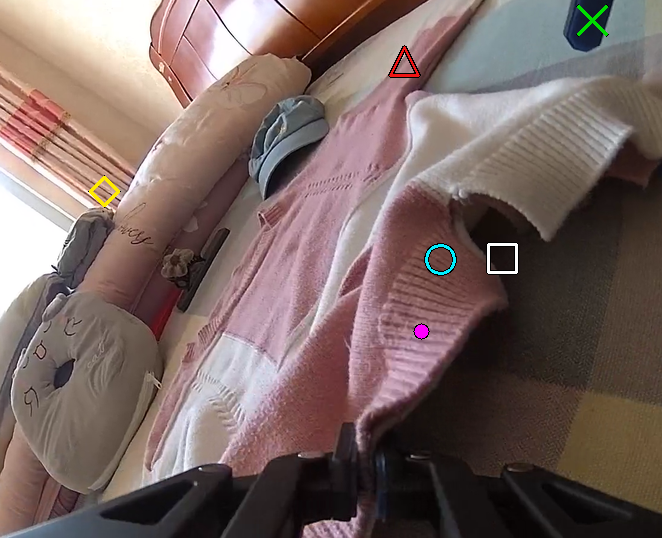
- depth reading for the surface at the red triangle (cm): 54.9
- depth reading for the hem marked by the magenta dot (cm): 15.9
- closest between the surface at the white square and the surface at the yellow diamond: surface at the white square
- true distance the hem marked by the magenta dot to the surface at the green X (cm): 15.8
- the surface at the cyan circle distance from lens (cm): 17.3
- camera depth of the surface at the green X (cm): 15.2
